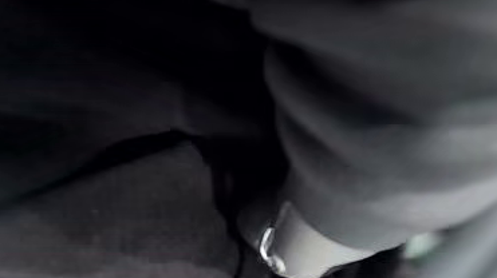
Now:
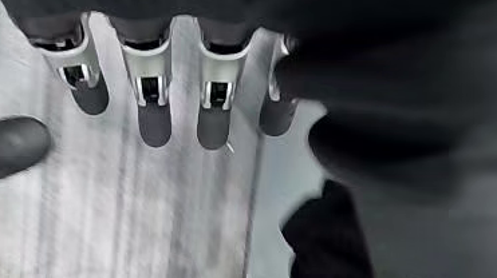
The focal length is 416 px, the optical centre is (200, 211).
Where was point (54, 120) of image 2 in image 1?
out of view
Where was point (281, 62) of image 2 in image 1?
on the gripper
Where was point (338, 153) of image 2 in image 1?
on the gripper
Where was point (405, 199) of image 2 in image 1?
on the gripper
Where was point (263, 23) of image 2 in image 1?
on the gripper
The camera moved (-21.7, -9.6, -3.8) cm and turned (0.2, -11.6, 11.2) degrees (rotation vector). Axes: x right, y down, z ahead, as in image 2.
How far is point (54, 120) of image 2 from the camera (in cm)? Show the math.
Match in image 1: out of view, so can't triangulate
Depth by eye ≈ 53.3 cm
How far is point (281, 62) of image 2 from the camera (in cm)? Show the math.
Match in image 1: it moves with the camera, so can't triangulate
Depth by eye ≈ 7.5 cm
